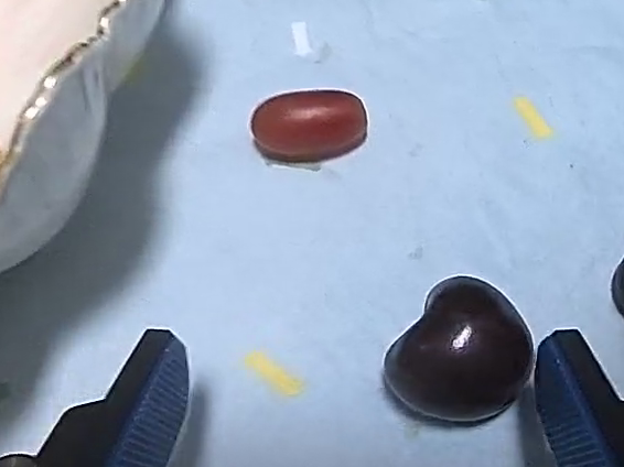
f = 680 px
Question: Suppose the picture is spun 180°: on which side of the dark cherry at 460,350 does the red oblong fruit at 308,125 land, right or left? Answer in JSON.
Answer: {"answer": "right"}

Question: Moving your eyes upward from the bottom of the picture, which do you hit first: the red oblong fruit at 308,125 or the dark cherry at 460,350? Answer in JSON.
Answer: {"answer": "the dark cherry"}

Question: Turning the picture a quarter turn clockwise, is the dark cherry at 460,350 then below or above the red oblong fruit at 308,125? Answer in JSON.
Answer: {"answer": "below"}

